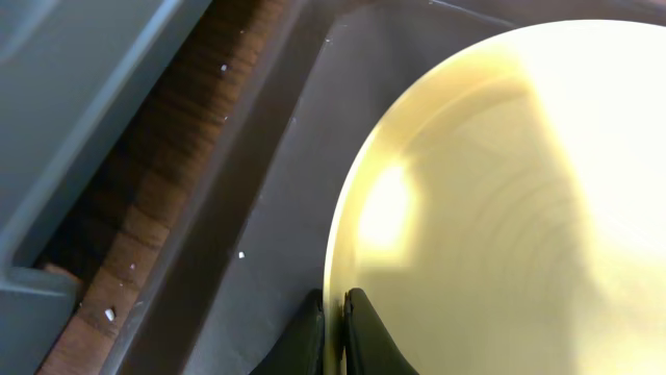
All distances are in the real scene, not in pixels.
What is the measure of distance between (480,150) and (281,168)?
68mm

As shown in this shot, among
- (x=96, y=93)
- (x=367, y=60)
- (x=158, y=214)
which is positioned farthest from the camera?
(x=367, y=60)

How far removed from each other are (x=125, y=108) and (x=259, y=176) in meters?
0.04

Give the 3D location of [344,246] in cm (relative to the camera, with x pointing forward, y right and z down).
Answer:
(10.5, 0.3, 1.8)

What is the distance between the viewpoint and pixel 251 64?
0.411 feet

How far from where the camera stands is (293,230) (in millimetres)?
109

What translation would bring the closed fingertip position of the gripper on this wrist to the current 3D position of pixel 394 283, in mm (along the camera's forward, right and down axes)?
(10, 19, -4)

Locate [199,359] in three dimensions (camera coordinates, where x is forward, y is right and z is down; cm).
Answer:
(9.7, -4.0, 5.0)

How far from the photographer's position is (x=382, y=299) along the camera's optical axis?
0.340 feet

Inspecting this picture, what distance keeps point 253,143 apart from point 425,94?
61mm

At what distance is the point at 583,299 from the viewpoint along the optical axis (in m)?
0.11

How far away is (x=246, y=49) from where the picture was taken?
12.7 cm

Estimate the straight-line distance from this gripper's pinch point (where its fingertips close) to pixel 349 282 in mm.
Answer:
11

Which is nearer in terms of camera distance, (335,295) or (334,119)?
(335,295)

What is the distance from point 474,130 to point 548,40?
0.127ft

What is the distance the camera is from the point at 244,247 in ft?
0.35

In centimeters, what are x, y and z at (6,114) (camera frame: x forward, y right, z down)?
(7.0, -6.9, -1.6)

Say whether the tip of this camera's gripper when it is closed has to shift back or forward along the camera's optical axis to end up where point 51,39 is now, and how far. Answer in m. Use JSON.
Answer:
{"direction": "back", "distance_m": 0.022}

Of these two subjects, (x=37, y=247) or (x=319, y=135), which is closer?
(x=37, y=247)

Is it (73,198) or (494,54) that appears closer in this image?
(73,198)

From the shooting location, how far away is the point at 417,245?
0.355ft

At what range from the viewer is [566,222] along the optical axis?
0.11 m

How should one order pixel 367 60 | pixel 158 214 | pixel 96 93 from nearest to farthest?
pixel 96 93
pixel 158 214
pixel 367 60

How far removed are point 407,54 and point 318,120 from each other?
44 mm

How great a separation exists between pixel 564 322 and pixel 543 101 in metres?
0.07

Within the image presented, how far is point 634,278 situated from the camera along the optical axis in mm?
109

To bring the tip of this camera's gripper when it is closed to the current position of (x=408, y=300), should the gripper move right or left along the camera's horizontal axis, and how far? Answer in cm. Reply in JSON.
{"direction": "right", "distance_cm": 2.3}
